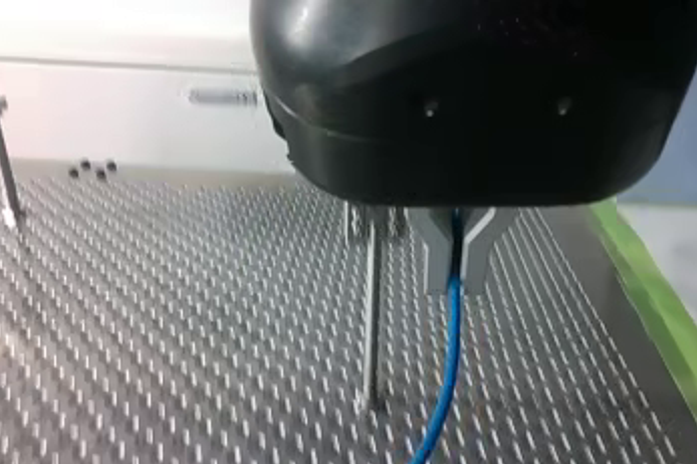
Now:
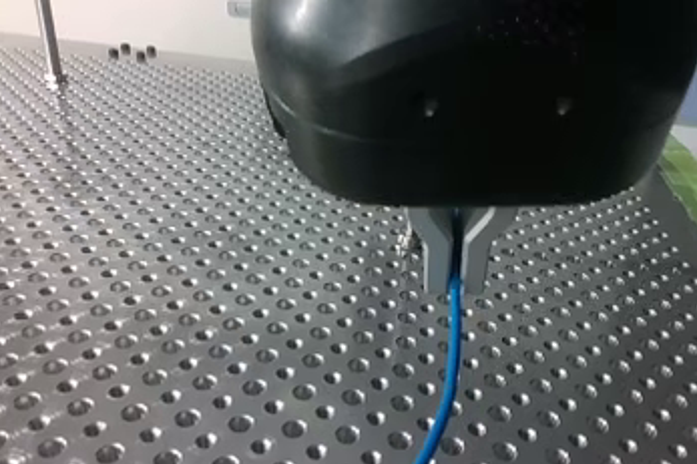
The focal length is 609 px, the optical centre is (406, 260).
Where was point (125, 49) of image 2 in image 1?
[85, 166]
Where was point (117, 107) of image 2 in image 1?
[73, 241]
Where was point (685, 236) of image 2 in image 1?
[641, 359]
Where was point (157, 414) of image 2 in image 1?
out of view
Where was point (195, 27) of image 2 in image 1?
[161, 115]
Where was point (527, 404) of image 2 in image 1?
out of view
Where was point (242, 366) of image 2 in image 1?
out of view
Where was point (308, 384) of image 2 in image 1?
out of view
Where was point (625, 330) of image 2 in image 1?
out of view
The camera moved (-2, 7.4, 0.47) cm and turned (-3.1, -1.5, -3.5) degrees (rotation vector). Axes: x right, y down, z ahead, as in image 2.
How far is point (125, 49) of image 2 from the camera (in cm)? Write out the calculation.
Match in image 1: (85, 166)
Lens distortion: small
Corrected for the turn = (85, 166) rotated by (3.1, 1.5, 3.5) degrees = (109, 114)
Parallax in y = 114 − 49 = 65 px
Pixels from centre = 114 − 260 = -146 px
Depth = (focal length × move down − pixels from centre × move ahead) ÷ parallax = (609 × 7.4 − (-146) × 0.47) ÷ 65 = (4506.6 − (-68.62)) ÷ 65 = 4575.22 ÷ 65 = 70.4 cm
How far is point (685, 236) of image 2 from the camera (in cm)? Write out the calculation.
Match in image 1: (641, 359)
Lens distortion: small
Corrected for the turn = (641, 359) rotated by (3.1, 1.5, 3.5) degrees = (652, 341)
Parallax in y = 341 − 236 = 105 px
Pixels from centre = 341 − 260 = 81 px
Depth = (focal length × move down − pixels from centre × move ahead) ÷ parallax = (609 × 7.4 − 81 × 0.47) ÷ 105 = (4506.6 − 38.07) ÷ 105 = 4468.53 ÷ 105 = 42.6 cm
